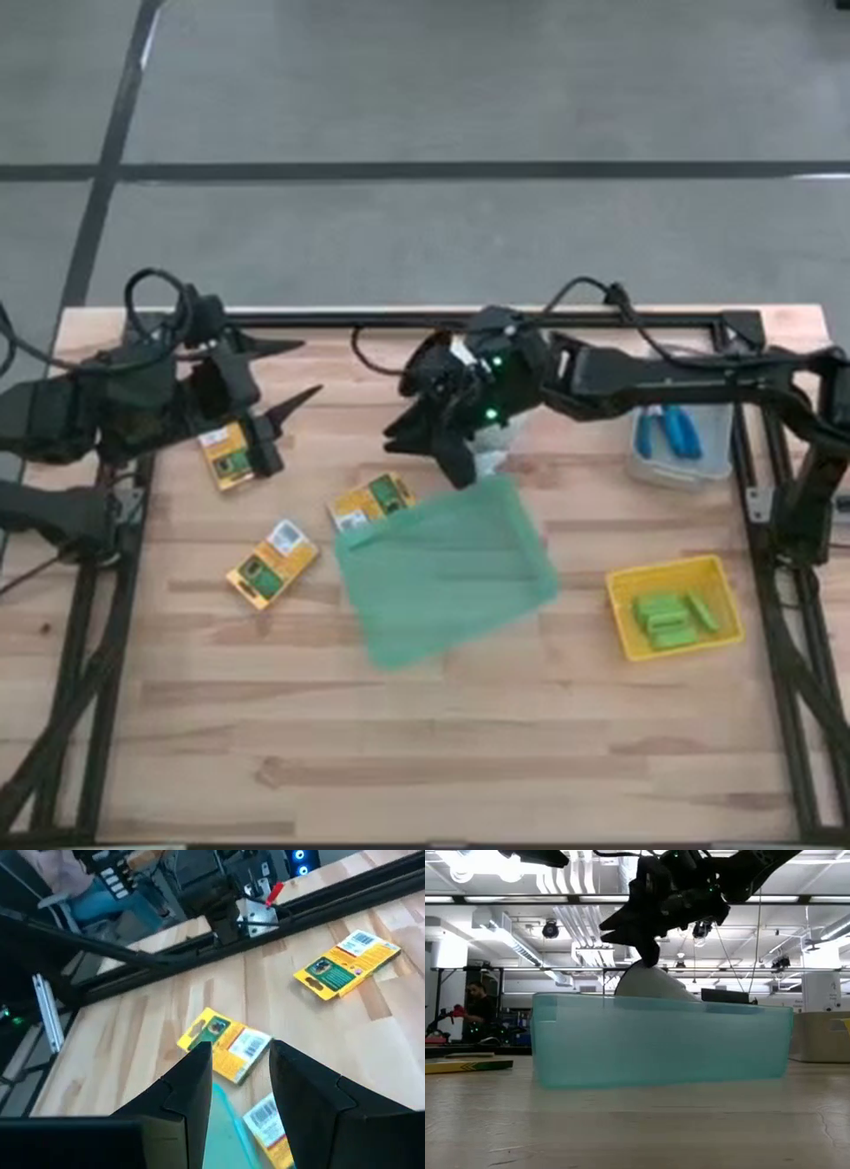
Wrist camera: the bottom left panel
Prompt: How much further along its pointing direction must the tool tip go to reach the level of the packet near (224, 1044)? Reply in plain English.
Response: Counting only the direction the gripper points, the packet near (224, 1044) is ahead of the jaw tips by 23.3 centimeters.

